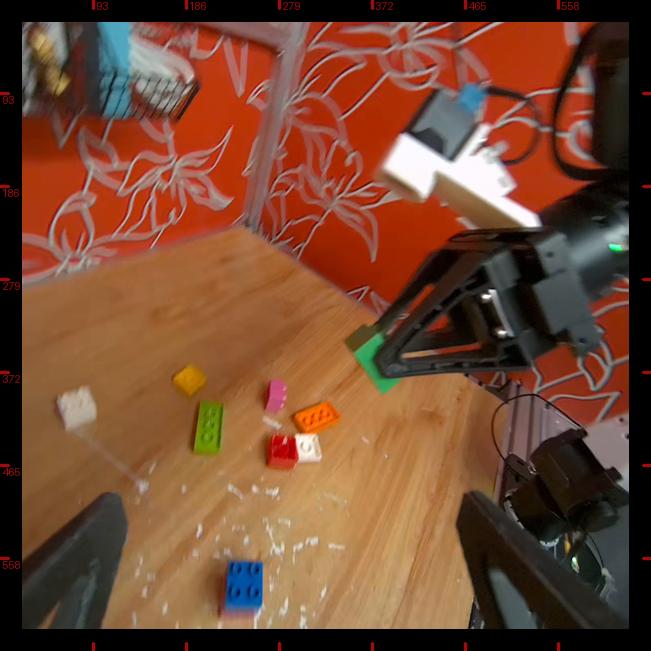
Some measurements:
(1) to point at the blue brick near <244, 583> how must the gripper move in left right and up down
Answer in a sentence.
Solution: Depth aside, aligning with the blue brick near <244, 583> needs a move of 40 millimetres to the left and 249 millimetres down.
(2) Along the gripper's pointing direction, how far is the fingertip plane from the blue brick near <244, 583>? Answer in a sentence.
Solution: The forward distance from the fingertips along the approach axis to the blue brick near <244, 583> is 108 millimetres.
